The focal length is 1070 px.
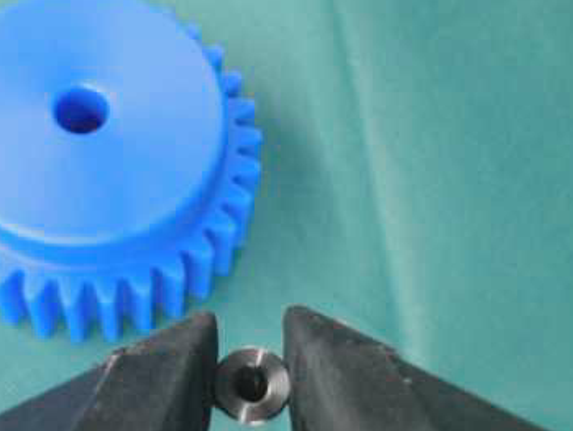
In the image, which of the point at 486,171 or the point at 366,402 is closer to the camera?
the point at 366,402

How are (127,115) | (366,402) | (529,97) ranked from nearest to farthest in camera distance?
(366,402), (127,115), (529,97)

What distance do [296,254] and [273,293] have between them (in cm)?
1.3

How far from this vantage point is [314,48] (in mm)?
305

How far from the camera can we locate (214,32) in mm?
303

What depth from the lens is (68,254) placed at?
219 mm

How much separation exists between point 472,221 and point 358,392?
18.3cm

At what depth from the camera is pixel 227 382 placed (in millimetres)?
156

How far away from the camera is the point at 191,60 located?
23.8cm

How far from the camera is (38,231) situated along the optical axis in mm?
215

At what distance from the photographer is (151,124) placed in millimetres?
230

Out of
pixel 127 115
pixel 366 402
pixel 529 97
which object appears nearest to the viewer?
pixel 366 402

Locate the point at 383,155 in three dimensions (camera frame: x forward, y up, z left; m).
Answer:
(0.293, 0.016, -0.026)

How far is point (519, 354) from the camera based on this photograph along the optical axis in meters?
0.27

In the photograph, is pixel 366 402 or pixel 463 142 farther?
pixel 463 142

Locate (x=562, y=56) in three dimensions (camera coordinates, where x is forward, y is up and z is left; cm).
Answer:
(31.0, 4.5, -7.8)

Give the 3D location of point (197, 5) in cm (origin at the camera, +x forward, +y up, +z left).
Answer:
(30.6, 5.9, 2.5)

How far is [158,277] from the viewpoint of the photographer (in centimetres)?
23.0

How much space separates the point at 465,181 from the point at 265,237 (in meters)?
0.06

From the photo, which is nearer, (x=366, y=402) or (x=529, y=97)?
(x=366, y=402)

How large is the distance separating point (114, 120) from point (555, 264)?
124 mm

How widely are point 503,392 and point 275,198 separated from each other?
7.7 cm

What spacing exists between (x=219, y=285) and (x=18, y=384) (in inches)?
2.16
